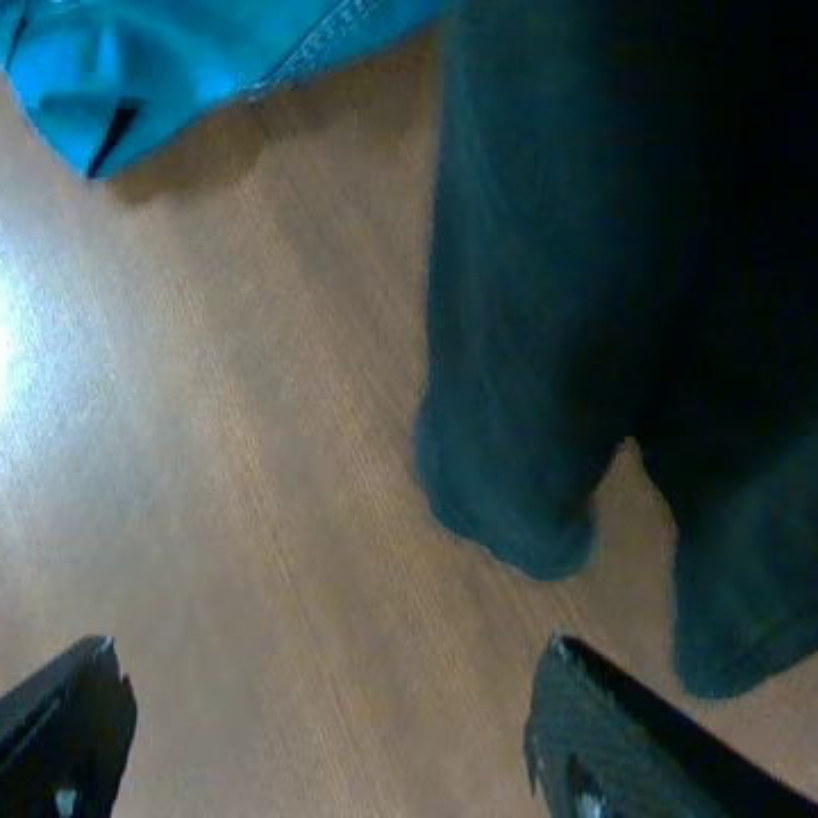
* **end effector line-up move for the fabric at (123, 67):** Left by 94 mm / up by 73 mm.
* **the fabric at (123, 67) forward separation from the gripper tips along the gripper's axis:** 293 mm.
